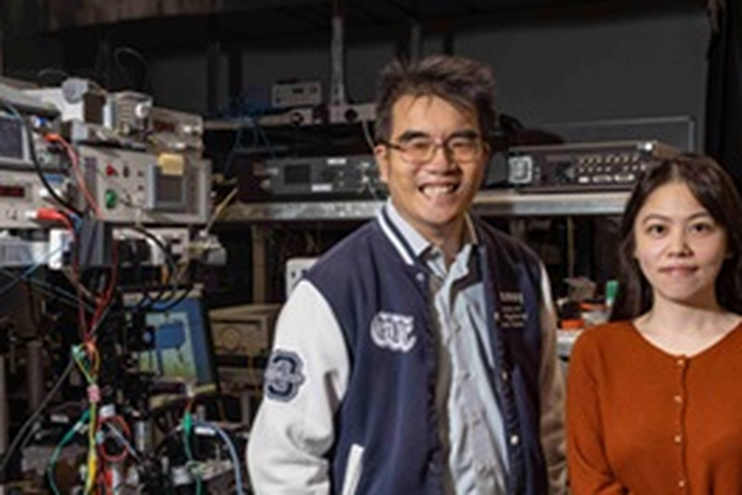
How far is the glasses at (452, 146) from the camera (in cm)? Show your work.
Opposite edges: (388, 147), (484, 145)
True span ≈ 15.4 cm
Span in the image = √((484 − 388)² + (147 − 145)²) = 96 px
Focal length ≈ 1090 px
Depth = focal length × true span / span in the image = 1090 × 15.4 / 96 = 174.9 cm
